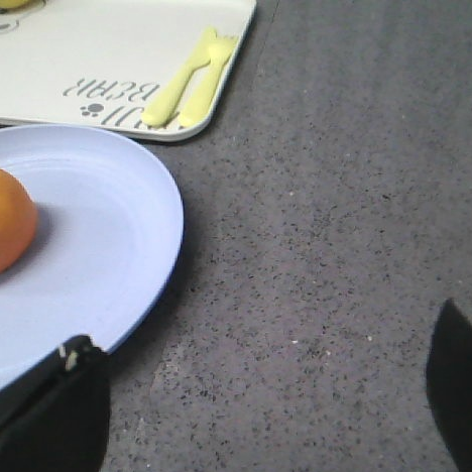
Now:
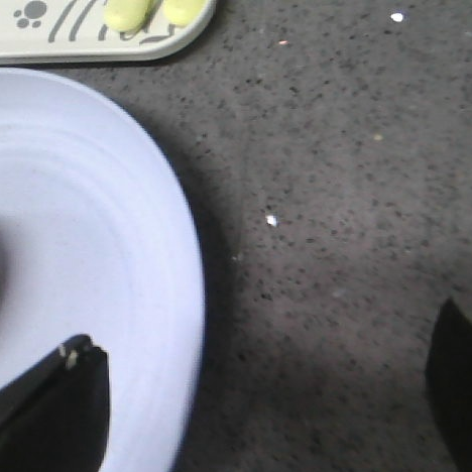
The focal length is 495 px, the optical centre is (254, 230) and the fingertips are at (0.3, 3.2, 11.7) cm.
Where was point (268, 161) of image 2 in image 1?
[226, 198]
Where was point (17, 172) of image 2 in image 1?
[67, 185]
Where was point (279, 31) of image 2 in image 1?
[244, 139]
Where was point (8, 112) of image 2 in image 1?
[72, 150]
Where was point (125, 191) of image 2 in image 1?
[139, 198]
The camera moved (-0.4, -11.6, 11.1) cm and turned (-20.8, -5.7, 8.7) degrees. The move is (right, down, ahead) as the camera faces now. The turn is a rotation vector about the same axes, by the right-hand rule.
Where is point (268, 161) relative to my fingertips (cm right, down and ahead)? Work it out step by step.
In image 1: (226, 198)
Lens distortion: small
Without the rotation = (226, 198) rotated by (20.8, 5.7, -8.7) degrees = (256, 7)
Shift in y = 7 - 161 = -154 px
Pixels from centre = 7 - 230 = -223 px
Depth = (focal length × move down - pixels from centre × move ahead) / shift = (495 × (-11.6) - (-223) × 11.1) / (-154) = (-5742 - (-2475.3)) / (-154) = -3266.7 / (-154) = 21.2 cm
Right of the camera = (x - centre x) × depth / focal length = (268 - 254) × 21.2 / 495 = 0.6 cm
Down from the camera = (y - centre y) × depth / focal length = (161 - 230) × 21.2 / 495 = -3.0 cm
Offset = (right, down, depth) - fingertips = (0.6, -3.0, 21.2) - (0.3, 3.2, 11.7) = (0.3, -6.2, 9.5) cm
Between the fingers? no
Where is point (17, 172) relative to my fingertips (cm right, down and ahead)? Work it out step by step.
In image 1: (67, 185)
Lens distortion: small
Without the rotation = (67, 185) rotated by (20.8, 5.7, -8.7) degrees = (88, 23)
Shift in y = 23 - 172 = -149 px
Pixels from centre = 23 - 230 = -207 px
Depth = (focal length × move down - pixels from centre × move ahead) / shift = (495 × (-11.6) - (-207) × 11.1) / (-149) = (-5742 - (-2297.7)) / (-149) = -3444.3 / (-149) = 23.1 cm
Right of the camera ≈ -10.9 cm
Down from the camera ≈ -2.7 cm
Offset = (right, down, depth) - fingertips = (-10.9, -2.7, 23.1) - (0.3, 3.2, 11.7) = (-11.2, -5.9, 11.4) cm
Between the fingers? no
